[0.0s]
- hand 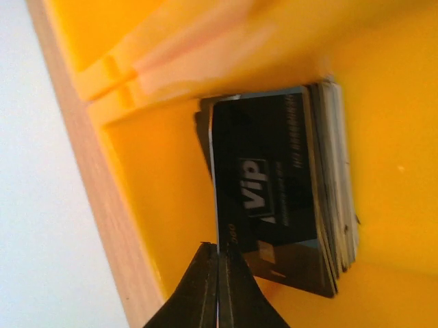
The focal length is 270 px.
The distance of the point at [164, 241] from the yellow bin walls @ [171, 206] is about 2 cm.
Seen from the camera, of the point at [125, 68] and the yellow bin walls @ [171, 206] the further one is the yellow bin walls @ [171, 206].
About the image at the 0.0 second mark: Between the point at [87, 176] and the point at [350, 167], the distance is 34 cm.
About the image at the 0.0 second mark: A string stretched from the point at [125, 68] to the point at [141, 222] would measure 7 cm.
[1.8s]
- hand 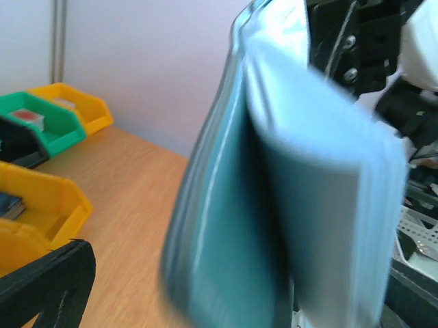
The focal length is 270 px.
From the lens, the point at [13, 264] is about 37 cm away.
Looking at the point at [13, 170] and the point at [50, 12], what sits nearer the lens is the point at [13, 170].
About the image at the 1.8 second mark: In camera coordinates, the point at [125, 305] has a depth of 39 cm.
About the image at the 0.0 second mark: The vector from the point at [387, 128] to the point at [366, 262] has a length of 7 cm.
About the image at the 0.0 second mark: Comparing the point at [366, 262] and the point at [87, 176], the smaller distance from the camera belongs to the point at [366, 262].
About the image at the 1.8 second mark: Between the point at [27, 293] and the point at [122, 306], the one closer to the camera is the point at [27, 293].
